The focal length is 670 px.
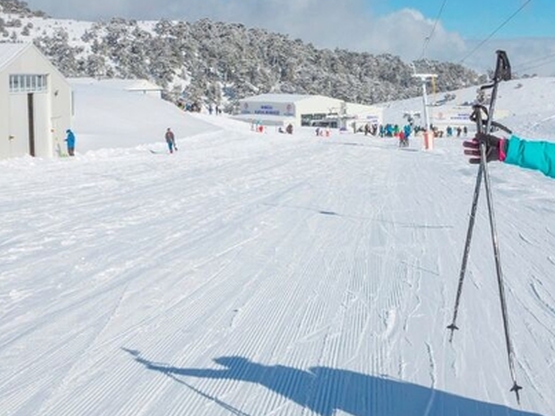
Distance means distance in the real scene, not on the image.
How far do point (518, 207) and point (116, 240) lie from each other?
7430mm

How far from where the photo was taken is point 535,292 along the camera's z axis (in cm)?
652

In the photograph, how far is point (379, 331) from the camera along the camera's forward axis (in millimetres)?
5596

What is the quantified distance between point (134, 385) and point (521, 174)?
16582 mm

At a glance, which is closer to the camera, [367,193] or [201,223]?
[201,223]

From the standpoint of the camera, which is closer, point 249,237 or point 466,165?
point 249,237

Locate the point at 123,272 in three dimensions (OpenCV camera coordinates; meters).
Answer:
(-1.77, 0.74, 8.22)

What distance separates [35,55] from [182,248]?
23212 millimetres

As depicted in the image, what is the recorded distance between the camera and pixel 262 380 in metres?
4.73

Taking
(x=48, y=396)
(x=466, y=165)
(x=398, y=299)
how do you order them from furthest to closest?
(x=466, y=165), (x=398, y=299), (x=48, y=396)

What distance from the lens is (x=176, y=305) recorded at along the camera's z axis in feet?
22.1

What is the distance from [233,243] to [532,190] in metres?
8.33

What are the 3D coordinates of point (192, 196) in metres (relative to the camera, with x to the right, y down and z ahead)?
(-1.91, -0.28, 15.75)

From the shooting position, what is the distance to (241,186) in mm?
17915

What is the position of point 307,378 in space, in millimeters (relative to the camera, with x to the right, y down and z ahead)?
(220, 1175, 4700)

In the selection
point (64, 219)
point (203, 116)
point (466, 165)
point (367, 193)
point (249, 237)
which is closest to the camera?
point (249, 237)

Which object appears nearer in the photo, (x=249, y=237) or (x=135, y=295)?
(x=135, y=295)

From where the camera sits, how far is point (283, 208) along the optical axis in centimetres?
1356

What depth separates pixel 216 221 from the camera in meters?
12.0

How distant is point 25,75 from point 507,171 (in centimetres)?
2005

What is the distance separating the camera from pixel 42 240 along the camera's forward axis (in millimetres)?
10448

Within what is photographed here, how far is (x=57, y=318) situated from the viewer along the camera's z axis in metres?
6.45

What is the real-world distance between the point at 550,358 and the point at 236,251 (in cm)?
531
